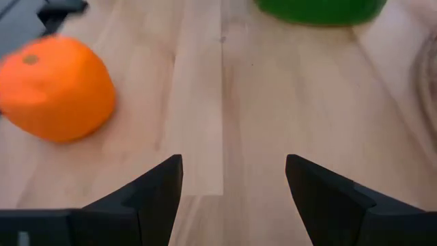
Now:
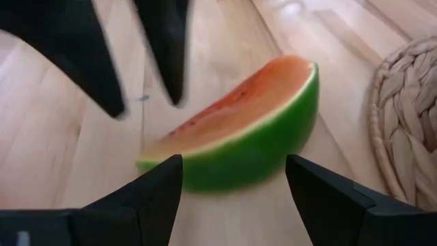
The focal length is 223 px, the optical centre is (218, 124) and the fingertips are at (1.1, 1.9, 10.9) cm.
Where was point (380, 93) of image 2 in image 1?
[430, 65]
